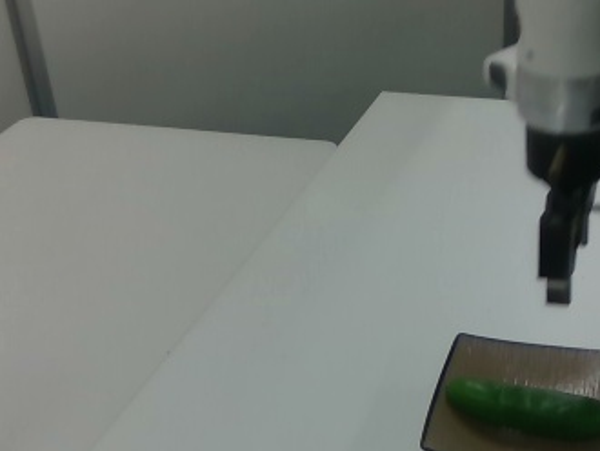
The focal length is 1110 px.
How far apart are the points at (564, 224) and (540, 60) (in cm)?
13.4
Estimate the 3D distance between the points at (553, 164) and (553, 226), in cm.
5.0
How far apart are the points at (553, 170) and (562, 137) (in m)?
0.03
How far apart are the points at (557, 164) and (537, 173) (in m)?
0.02
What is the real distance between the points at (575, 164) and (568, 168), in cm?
0.7
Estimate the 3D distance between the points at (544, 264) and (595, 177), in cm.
8.2
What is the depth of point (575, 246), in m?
0.95
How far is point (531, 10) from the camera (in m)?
0.82
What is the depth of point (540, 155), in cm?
91.1
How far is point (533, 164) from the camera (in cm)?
92.5
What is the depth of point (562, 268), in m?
0.93
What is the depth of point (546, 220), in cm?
91.4
